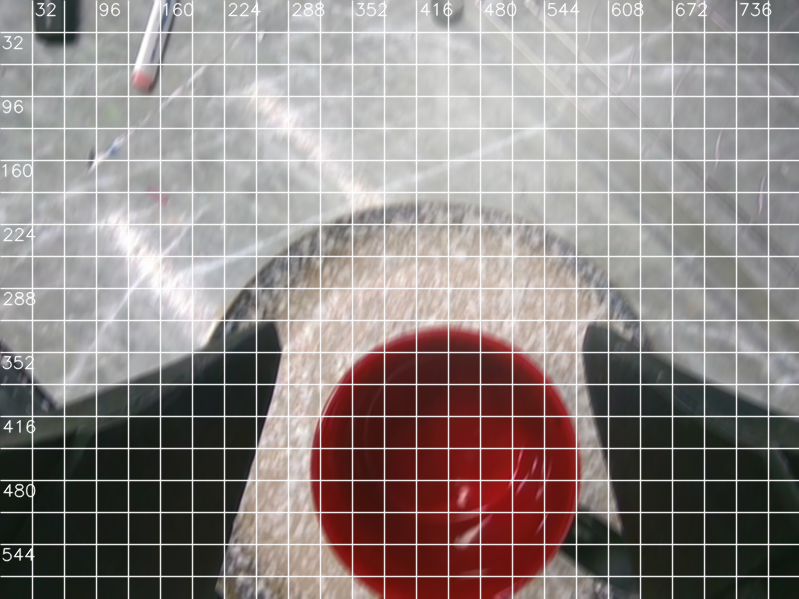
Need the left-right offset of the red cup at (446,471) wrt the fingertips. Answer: Right by 0.2 inches.
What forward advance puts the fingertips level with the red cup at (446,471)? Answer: 0.9 inches.
